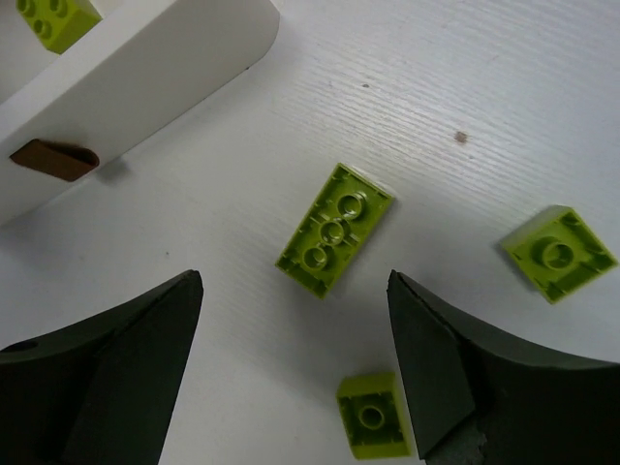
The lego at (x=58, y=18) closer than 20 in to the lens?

yes

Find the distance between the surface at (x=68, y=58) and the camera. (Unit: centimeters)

15.7

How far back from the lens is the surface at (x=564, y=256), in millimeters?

169

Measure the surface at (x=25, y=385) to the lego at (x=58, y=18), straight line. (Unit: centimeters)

23.3

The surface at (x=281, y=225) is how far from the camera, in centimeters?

22.2

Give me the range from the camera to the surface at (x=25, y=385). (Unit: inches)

2.3

